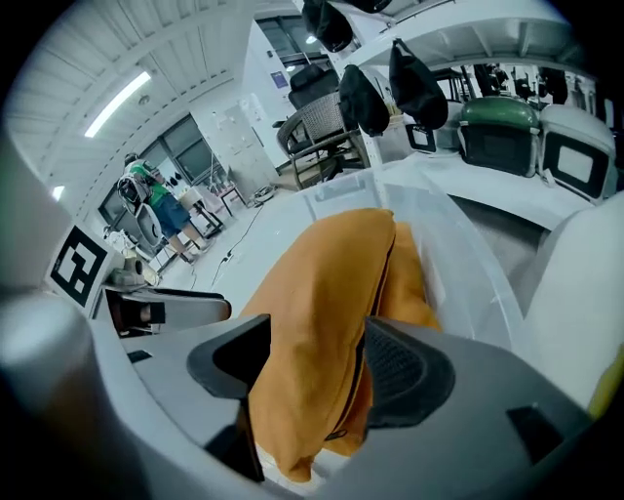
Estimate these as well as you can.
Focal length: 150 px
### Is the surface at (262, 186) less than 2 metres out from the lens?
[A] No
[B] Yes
A

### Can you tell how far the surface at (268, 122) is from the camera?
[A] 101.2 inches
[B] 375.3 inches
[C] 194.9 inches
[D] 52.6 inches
A

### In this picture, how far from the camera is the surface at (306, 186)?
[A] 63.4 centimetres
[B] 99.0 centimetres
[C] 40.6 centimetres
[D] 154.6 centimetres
D

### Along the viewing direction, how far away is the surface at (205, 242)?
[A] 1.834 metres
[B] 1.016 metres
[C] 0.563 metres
A

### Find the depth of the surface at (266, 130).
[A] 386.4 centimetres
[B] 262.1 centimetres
B

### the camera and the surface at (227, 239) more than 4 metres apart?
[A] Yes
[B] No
B

